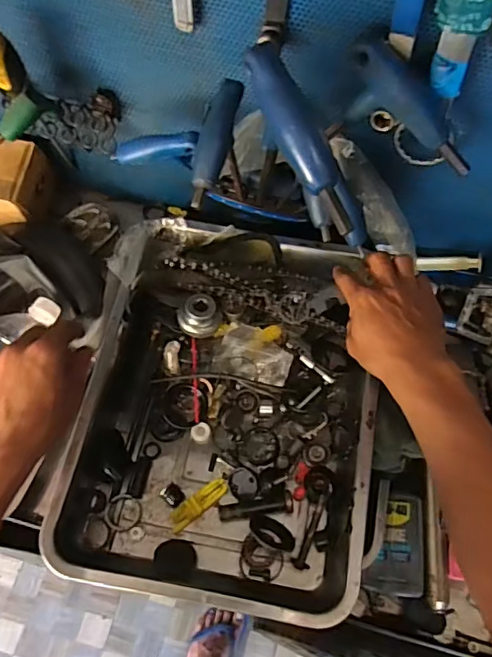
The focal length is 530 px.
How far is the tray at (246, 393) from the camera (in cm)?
55.7
